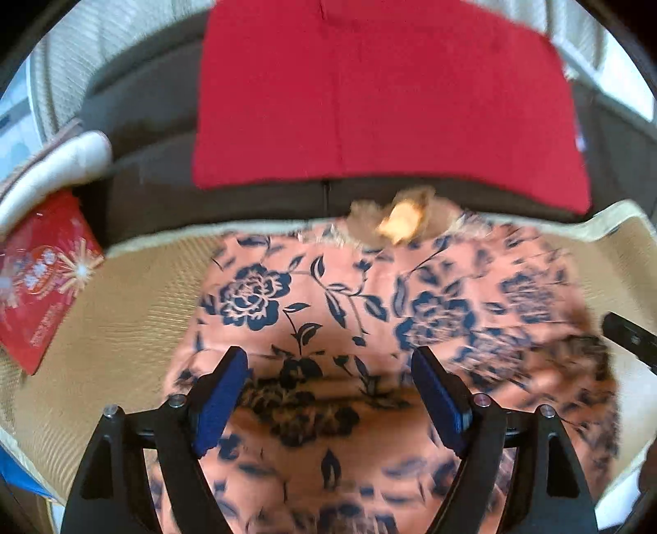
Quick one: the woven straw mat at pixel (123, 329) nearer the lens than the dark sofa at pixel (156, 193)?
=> yep
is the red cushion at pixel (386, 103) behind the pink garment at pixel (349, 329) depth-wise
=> yep
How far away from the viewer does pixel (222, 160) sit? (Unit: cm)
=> about 33.6 centimeters
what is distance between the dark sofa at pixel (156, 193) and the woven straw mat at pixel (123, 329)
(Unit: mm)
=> about 258 millimeters
